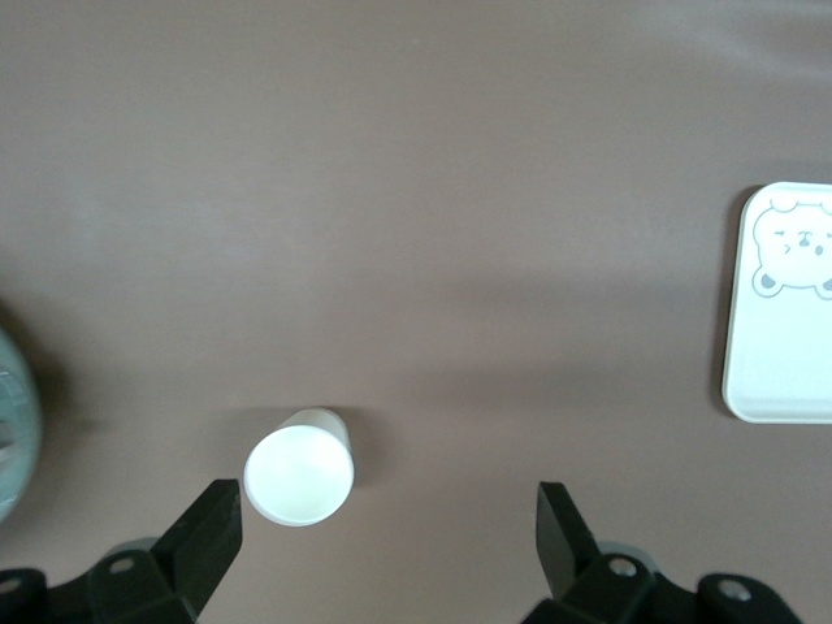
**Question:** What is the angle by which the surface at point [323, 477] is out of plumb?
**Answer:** about 85°

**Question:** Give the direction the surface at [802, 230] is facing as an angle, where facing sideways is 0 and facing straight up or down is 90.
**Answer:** about 89°

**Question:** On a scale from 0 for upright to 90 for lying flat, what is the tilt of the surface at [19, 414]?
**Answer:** about 9°

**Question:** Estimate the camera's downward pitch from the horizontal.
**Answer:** about 83°

